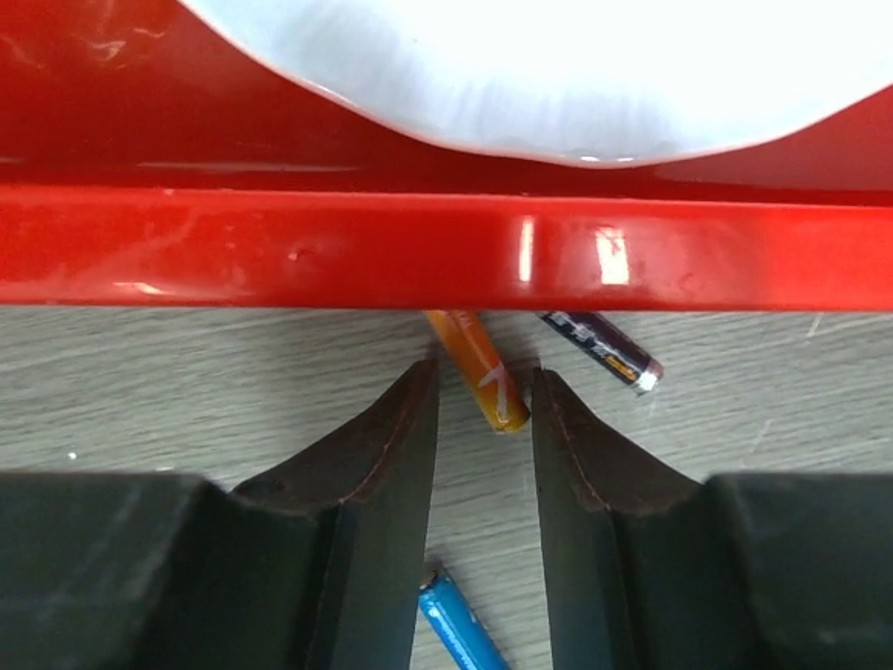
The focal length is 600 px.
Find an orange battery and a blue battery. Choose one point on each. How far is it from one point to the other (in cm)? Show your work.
Orange battery: pixel (458, 329), depth ≈ 14.6 cm
Blue battery: pixel (446, 607), depth ≈ 15.2 cm
Offset in the image plane ≈ 7.1 cm
Depth offset = 15.2 - 14.6 = 0.6 cm
Total distance = √(offset in the image plane² + depth offset²) = √(7.1² + 0.6²) = 7.1 cm
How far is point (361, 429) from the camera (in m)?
0.10
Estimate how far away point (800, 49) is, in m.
0.11
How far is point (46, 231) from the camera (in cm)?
6.7
